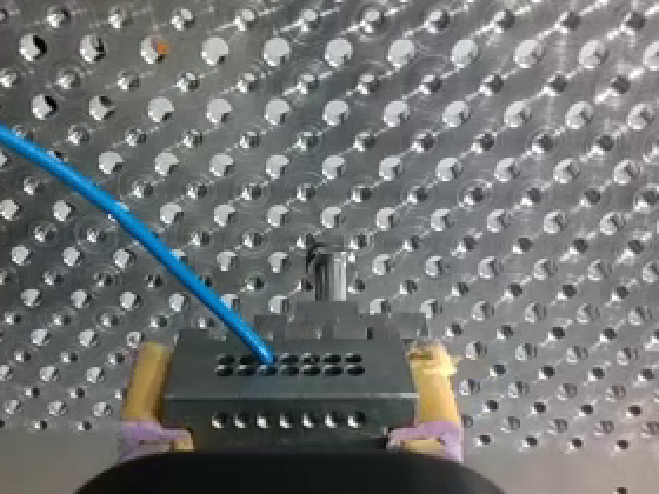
Q: Estimate the distance between the camera and the point at (523, 429).
A: 12.6 inches
Q: I want to know how far the point at (528, 245) is from the camera.
A: 10.8 inches
Q: the point at (514, 219) further than 20 inches from cam
Return a boolean.
A: false
Q: How far back from the lens is the point at (156, 52)?
A: 9.4 inches
Q: From the camera, how far is the point at (253, 156)?
A: 10.1 inches
Q: Range to the point at (453, 231)?
A: 10.7 inches
Q: Compute the depth of the point at (340, 104) in camera coordinates.
A: 9.7 inches
